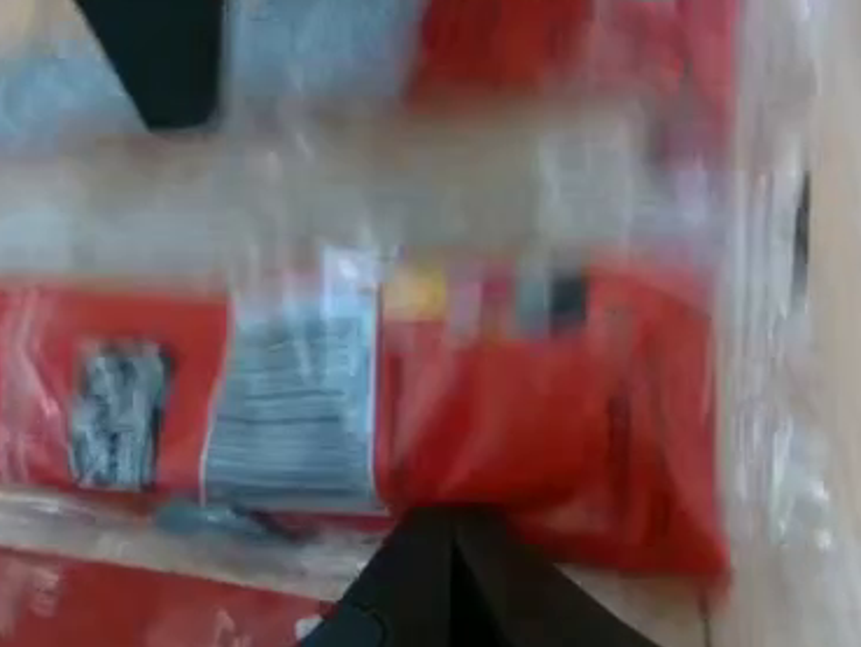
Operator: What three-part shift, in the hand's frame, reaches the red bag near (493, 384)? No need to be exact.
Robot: 0.01 m to the right, 0.02 m up, 0.00 m forward
